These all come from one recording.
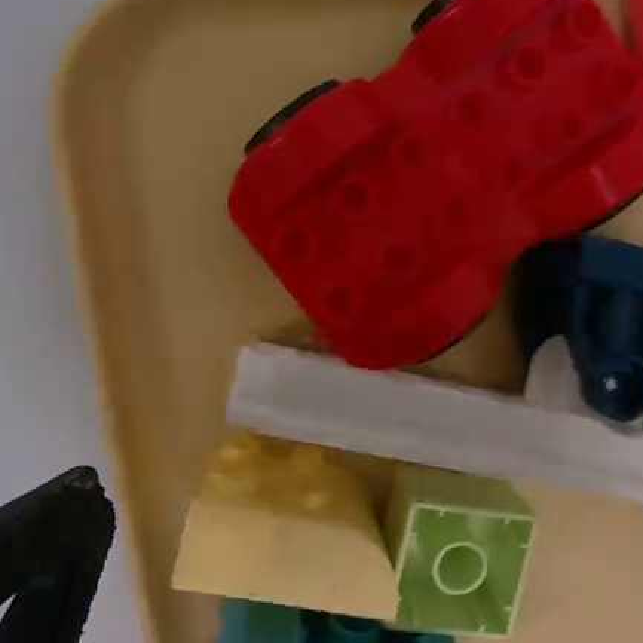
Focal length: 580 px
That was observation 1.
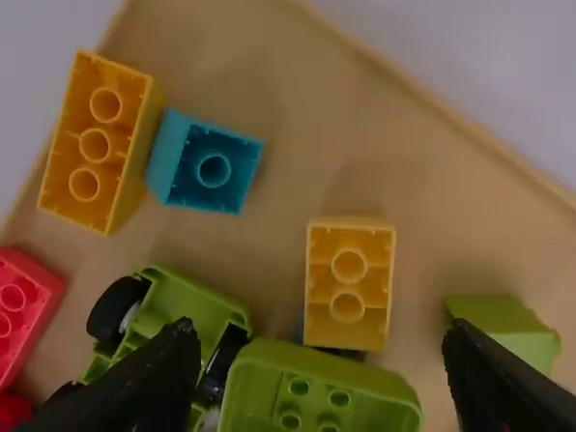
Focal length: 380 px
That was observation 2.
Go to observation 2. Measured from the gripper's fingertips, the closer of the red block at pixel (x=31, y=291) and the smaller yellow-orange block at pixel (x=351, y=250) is the smaller yellow-orange block.
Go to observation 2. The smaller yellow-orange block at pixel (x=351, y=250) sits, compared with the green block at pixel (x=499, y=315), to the left in the photo.
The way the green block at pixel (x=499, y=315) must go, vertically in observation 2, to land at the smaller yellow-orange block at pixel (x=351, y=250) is up.
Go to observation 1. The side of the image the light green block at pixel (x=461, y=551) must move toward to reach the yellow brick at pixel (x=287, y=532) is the left.
